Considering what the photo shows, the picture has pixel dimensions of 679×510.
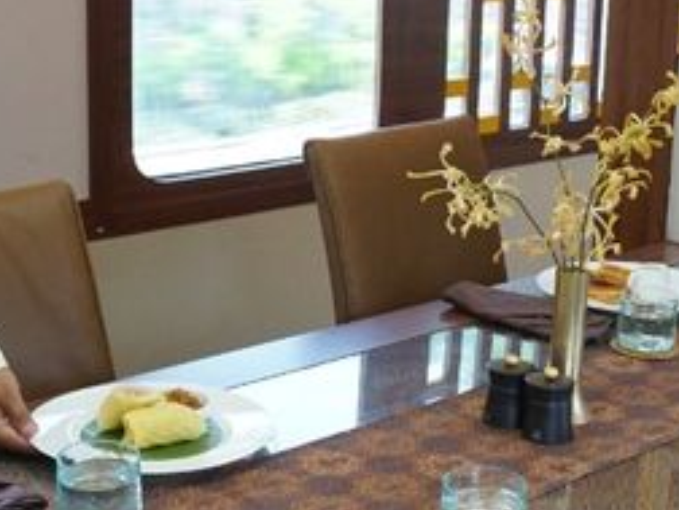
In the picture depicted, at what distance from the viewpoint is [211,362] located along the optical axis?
6.67ft

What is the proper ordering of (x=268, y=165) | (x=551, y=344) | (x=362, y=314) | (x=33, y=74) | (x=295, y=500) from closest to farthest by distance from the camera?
(x=295, y=500) → (x=551, y=344) → (x=362, y=314) → (x=33, y=74) → (x=268, y=165)

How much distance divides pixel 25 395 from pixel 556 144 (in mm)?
838

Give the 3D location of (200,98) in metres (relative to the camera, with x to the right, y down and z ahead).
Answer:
(-0.34, -0.38, 3.54)

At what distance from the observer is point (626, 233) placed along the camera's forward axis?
112 inches

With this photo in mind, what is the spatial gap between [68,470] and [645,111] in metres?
1.59

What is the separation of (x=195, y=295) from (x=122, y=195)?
1.11 feet

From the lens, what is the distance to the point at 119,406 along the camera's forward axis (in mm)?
1725

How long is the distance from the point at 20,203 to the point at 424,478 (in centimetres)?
79

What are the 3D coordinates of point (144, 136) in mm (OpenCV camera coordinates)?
(-461, -281, 3433)

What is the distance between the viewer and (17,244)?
6.85ft

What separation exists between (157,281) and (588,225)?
5.97ft

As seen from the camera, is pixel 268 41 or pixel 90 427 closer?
pixel 90 427

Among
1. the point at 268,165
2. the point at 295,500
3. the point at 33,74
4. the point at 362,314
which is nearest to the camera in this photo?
the point at 295,500

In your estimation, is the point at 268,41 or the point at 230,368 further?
the point at 268,41

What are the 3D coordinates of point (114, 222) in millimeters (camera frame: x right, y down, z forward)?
(-515, -76, 3346)

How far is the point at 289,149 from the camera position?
12.4 ft

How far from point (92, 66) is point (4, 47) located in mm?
225

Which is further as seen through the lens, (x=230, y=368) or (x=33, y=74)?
(x=33, y=74)

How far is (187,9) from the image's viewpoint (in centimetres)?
346

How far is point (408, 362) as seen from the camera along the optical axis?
6.74ft

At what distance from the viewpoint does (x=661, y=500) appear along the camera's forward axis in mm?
1627

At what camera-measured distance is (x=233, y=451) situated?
5.48 ft
